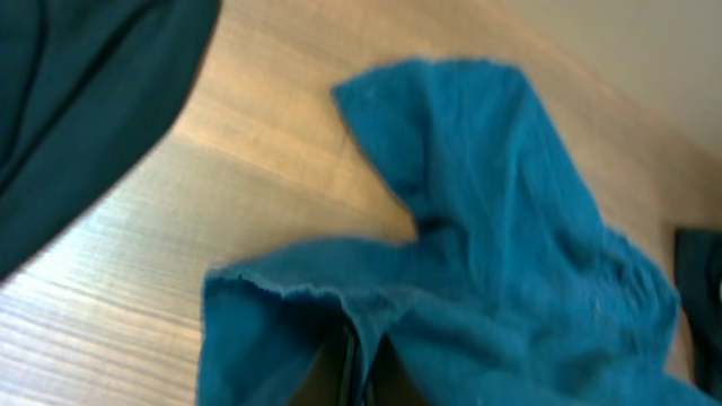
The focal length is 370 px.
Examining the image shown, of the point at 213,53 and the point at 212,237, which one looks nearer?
the point at 212,237

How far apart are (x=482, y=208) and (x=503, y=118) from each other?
0.425 feet

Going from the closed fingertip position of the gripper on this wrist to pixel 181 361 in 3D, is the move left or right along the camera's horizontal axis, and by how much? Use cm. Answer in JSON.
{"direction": "left", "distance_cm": 12.7}

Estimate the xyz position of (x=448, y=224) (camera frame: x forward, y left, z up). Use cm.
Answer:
(36.4, -8.6, -2.1)

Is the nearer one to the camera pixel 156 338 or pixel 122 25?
pixel 156 338

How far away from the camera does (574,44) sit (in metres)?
0.545

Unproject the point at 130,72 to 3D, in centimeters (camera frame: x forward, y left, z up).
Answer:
(27.5, 17.5, 9.9)

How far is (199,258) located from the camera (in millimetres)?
279

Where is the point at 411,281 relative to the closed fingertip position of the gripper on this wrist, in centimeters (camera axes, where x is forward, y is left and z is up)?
(24.1, -4.6, -3.7)

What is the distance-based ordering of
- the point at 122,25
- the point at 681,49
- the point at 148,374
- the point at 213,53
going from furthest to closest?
the point at 681,49, the point at 213,53, the point at 122,25, the point at 148,374

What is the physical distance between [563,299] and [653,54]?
398mm

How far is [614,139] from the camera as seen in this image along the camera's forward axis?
0.552m

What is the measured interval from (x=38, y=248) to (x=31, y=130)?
0.255 feet

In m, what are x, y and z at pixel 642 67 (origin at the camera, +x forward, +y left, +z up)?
(0.548, -0.425, 0.207)

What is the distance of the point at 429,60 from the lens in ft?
1.387

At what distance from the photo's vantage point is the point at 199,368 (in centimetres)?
26.0

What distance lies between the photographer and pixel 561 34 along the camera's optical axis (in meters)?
0.535

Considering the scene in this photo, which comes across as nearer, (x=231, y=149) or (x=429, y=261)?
(x=231, y=149)

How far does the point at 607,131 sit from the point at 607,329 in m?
0.299

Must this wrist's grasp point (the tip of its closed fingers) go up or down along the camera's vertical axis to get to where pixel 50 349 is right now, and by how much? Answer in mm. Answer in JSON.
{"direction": "down", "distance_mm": 59}

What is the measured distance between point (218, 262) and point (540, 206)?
1.129ft

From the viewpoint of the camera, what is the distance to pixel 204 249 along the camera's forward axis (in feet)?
0.925

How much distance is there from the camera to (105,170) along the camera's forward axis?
258 mm

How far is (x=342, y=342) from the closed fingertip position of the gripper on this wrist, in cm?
1.8

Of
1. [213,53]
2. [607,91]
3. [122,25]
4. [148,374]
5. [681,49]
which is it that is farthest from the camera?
[607,91]

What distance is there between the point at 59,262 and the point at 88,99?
4.51 inches

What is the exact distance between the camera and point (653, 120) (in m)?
0.614
